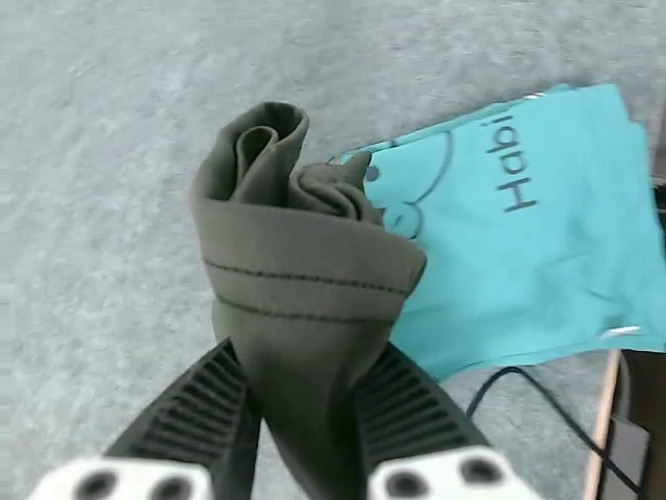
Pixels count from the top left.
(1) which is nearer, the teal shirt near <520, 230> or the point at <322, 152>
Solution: teal shirt near <520, 230>
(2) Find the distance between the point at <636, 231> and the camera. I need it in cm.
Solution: 24.6
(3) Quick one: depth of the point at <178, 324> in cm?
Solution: 33.3
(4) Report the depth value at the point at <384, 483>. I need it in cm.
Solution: 7.3
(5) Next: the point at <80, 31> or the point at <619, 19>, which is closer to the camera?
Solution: point at <619, 19>
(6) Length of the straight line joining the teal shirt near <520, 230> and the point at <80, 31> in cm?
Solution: 34.0
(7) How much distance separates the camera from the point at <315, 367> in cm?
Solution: 10.1
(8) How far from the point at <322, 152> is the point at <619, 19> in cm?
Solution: 17.7
